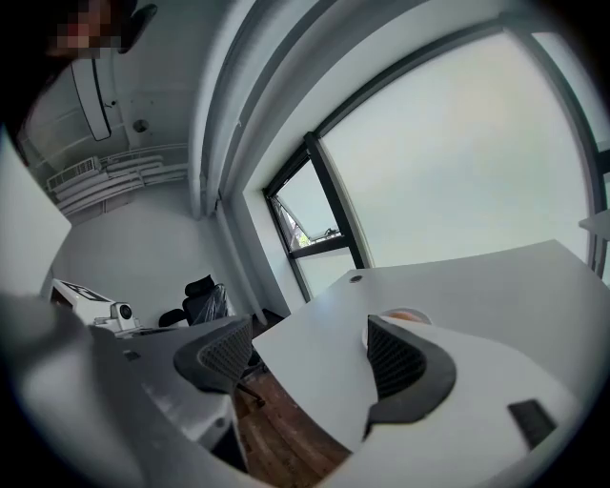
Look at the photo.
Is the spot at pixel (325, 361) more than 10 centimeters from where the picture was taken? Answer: yep
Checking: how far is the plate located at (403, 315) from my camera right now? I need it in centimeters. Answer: approx. 23.4 centimeters
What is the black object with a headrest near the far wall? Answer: It is an office chair.
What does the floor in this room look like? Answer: The floor is brown and looks like wood.
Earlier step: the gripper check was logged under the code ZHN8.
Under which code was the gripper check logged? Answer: The gripper check was logged under the code ZHN8.
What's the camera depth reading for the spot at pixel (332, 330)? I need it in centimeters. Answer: approx. 35.5 centimeters
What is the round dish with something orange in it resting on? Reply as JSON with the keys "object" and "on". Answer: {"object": "round dish", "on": "white table"}
